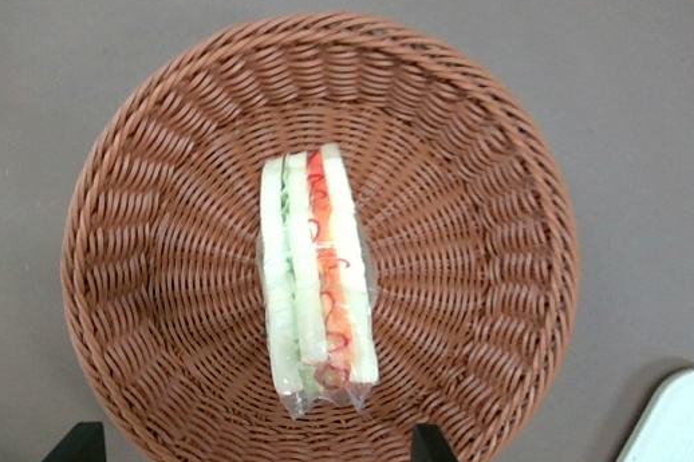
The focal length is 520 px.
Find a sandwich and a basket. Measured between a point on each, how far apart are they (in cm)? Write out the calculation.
Sandwich: at (318, 279), depth: about 24.1 cm
Basket: at (164, 271), depth: about 33.9 cm
Gap across the image: about 9.7 cm
Depth gap = 33.9 - 24.1 = 9.8 cm
Total distance = sqrt(gap across the image^2 + depth gap^2) = sqrt(9.7^2 + 9.8^2) = 13.8 cm
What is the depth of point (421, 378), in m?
0.341
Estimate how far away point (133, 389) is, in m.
0.315
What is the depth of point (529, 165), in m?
0.281
